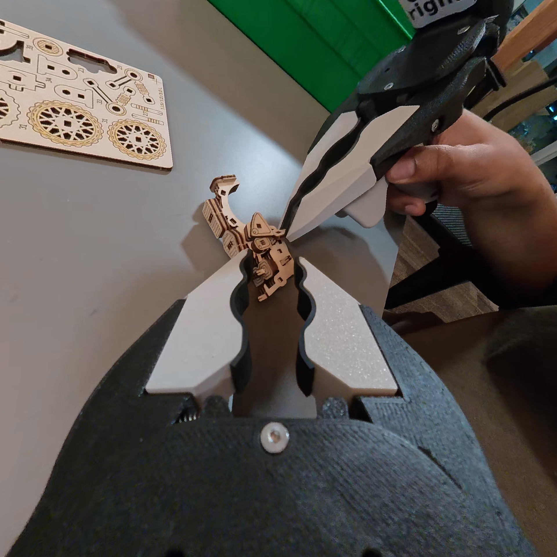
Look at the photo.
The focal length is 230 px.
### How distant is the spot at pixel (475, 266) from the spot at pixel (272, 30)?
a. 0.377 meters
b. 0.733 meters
a

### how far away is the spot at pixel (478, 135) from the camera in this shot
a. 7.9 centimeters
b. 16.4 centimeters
b

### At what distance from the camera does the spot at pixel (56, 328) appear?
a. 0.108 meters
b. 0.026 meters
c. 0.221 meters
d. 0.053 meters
a

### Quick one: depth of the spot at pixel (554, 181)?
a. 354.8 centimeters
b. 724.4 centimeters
a

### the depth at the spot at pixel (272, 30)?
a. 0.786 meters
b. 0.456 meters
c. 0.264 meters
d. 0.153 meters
c

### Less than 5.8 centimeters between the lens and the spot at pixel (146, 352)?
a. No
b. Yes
a

